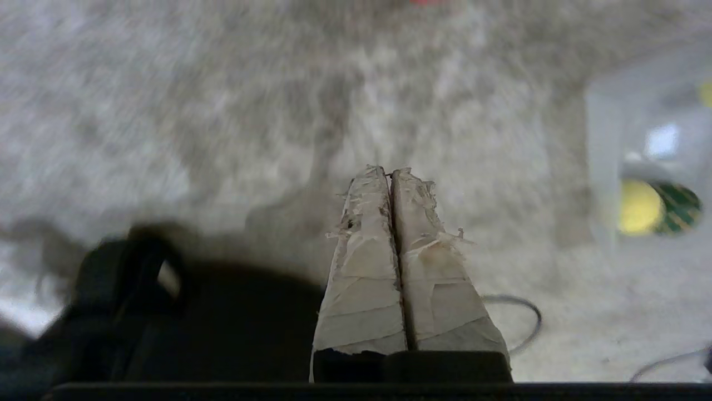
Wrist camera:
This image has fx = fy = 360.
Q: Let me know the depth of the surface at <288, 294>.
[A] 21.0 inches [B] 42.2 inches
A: A
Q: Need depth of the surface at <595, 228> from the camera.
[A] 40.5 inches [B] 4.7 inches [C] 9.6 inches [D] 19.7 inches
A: D
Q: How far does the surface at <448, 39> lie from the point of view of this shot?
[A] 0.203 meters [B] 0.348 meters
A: B
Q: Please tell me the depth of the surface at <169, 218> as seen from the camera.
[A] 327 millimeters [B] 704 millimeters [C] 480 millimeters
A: C
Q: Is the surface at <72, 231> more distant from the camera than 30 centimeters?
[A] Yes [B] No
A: A
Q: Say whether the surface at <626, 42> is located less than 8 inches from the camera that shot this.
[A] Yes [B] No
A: B
